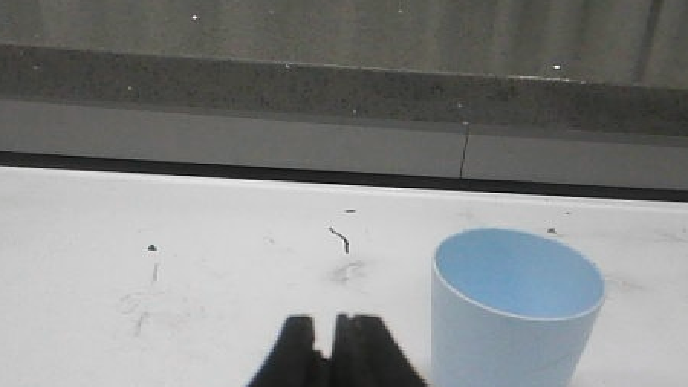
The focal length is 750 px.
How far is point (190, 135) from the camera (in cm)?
57.3
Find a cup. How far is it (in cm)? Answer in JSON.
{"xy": [517, 297], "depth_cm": 37.1}
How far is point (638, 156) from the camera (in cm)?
58.5
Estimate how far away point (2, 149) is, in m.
0.579
